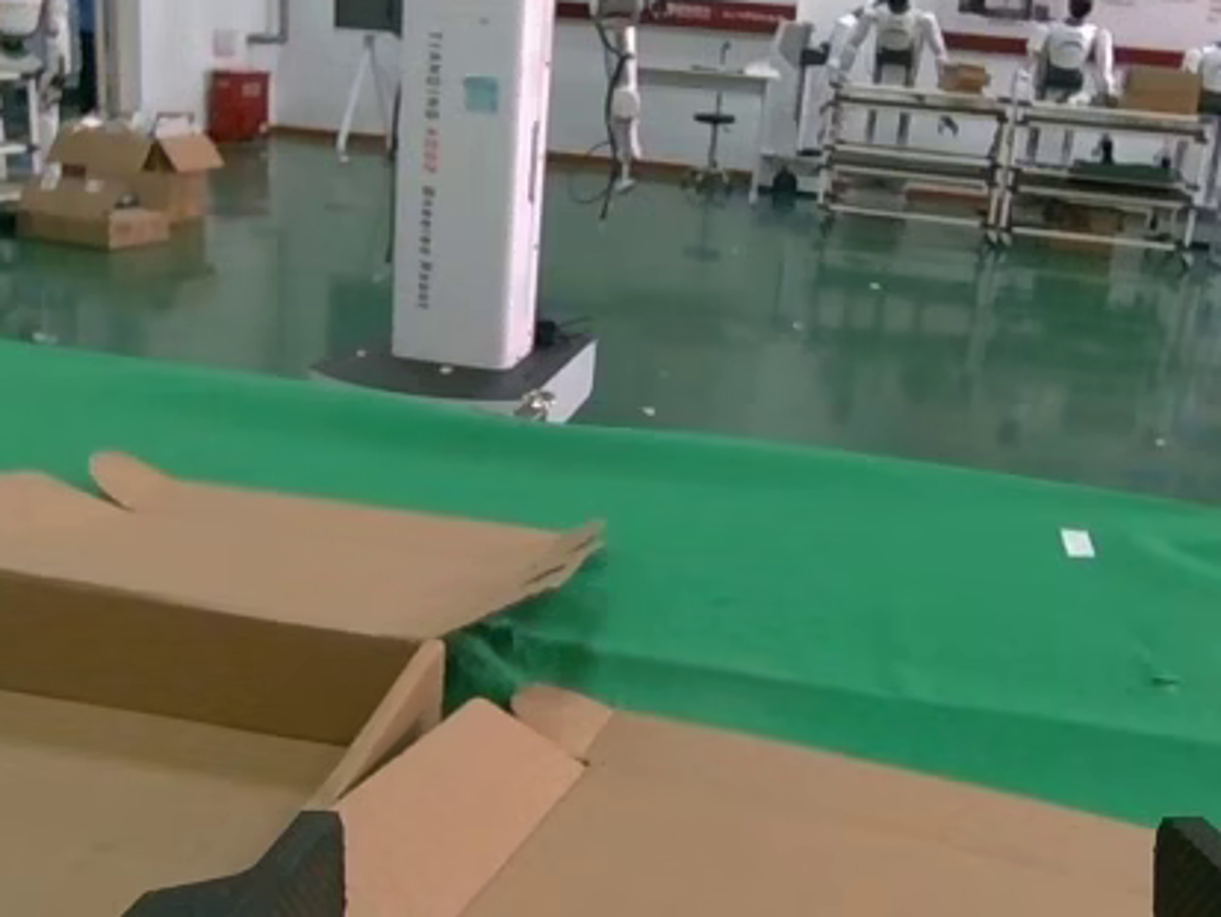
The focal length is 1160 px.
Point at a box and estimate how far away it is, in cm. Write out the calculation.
Position in the image: (1157, 89)
Edge pixels: (1125, 86), (1202, 95)
Apparent span = √((1202 − 1125)² + (95 − 86)²) = 78 px
Real span ≈ 34.9 cm
Distance = focal length × real span ÷ apparent span = 1160 × 34.9 ÷ 78 = 519.0 cm
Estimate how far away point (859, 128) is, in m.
5.945
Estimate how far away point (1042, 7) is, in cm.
613.1
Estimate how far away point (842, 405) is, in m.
3.423
